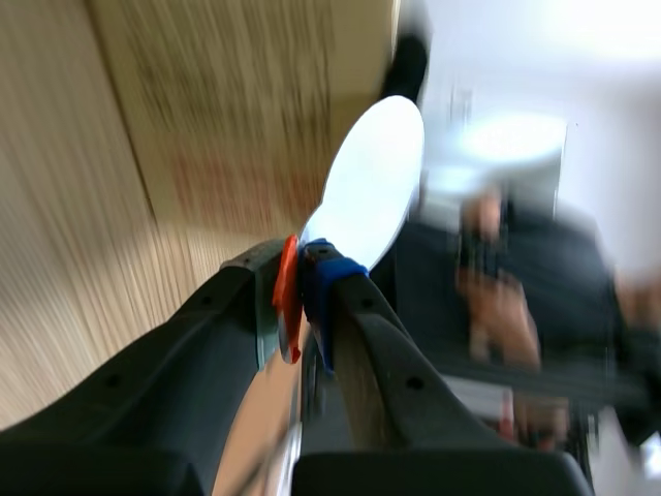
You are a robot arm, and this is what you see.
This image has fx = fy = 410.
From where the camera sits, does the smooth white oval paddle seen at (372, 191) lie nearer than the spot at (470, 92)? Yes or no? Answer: Yes.
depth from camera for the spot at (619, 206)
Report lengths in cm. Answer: Roughly 246.5cm from the viewpoint.
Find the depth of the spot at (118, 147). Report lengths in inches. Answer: Approximately 6.6in.
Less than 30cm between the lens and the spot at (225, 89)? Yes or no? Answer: Yes.
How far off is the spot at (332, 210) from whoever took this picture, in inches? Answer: 6.3in.
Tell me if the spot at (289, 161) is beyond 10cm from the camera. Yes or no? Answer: Yes.
